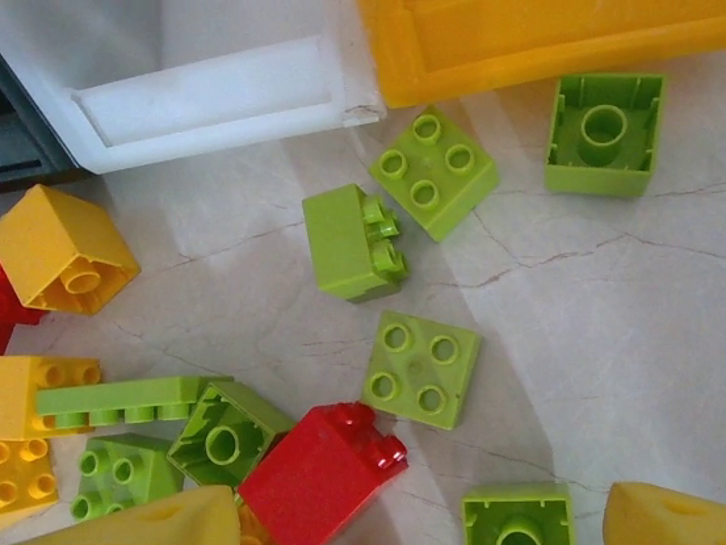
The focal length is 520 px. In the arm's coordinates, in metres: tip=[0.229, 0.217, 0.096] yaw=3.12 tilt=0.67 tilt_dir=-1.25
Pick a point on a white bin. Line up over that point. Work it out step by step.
White bin: at (138, 82)
Where the gripper would land: (483, 460)
Gap right in the picture ~ -0.106 m
Gap up in the picture ~ 0.128 m
Picture right, in the arm's axes = (cos(yaw), sin(yaw)) = (cos(3.12), sin(3.12)) = (-1.000, 0.022)
Picture up, in the arm's axes = (-sin(yaw), cos(yaw)) = (-0.022, -1.000)
Move = gap right * picture right + gap up * picture up = -0.106 * (-1.000, 0.022) + 0.128 * (-0.022, -1.000) = (0.103, -0.130) m
Goal = tip + move = (0.229, 0.217) + (0.103, -0.130) = (0.332, 0.087) m
Length of the move = sqrt(0.103**2 + (-0.130)**2) = 0.166 m
Lined up before the move (within 0.02 m)? 0.166 >= 0.02, so no
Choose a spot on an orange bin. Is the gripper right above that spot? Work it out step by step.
Orange bin: at (439, 49)
Where the gripper would land: (483, 460)
Gap right in the picture ~ -0.003 m
Gap up in the picture ~ 0.122 m
Picture right, in the arm's axes = (cos(yaw), sin(yaw)) = (cos(3.12), sin(3.12)) = (-1.000, 0.022)
Picture up, in the arm's axes = (-sin(yaw), cos(yaw)) = (-0.022, -1.000)
Move = gap right * picture right + gap up * picture up = -0.003 * (-1.000, 0.022) + 0.122 * (-0.022, -1.000) = (0.000, -0.122) m
Goal = tip + move = (0.229, 0.217) + (0.000, -0.122) = (0.229, 0.095) m
Length of the move = sqrt(0.000**2 + (-0.122)**2) = 0.122 m
Lined up (within 0.02 m)? 0.122 >= 0.02, so no
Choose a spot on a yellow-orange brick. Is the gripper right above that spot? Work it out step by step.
Yellow-orange brick: at (66, 259)
Where the gripper would land: (483, 460)
Gap right in the picture ~ -0.150 m
Gap up in the picture ~ 0.074 m
Picture right, in the arm's axes = (cos(yaw), sin(yaw)) = (cos(3.12), sin(3.12)) = (-1.000, 0.022)
Picture up, in the arm's axes = (-sin(yaw), cos(yaw)) = (-0.022, -1.000)
Move = gap right * picture right + gap up * picture up = -0.150 * (-1.000, 0.022) + 0.074 * (-0.022, -1.000) = (0.148, -0.077) m
Goal = tip + move = (0.229, 0.217) + (0.148, -0.077) = (0.377, 0.140) m
Length of the move = sqrt(0.148**2 + (-0.077)**2) = 0.167 m
Lined up (within 0.02 m)? 0.167 >= 0.02, so no
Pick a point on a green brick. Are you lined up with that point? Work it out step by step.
Green brick: at (436, 171)
Where the gripper would land: (483, 460)
Gap right in the picture ~ -0.009 m
Gap up in the picture ~ 0.095 m
Picture right, in the arm's axes = (cos(yaw), sin(yaw)) = (cos(3.12), sin(3.12)) = (-1.000, 0.022)
Picture up, in the arm's axes = (-sin(yaw), cos(yaw)) = (-0.022, -1.000)
Move = gap right * picture right + gap up * picture up = -0.009 * (-1.000, 0.022) + 0.095 * (-0.022, -1.000) = (0.007, -0.095) m
Goal = tip + move = (0.229, 0.217) + (0.007, -0.095) = (0.236, 0.122) m
Length of the move = sqrt(0.007**2 + (-0.095)**2) = 0.095 m
Lined up (within 0.02 m)? 0.095 >= 0.02, so no
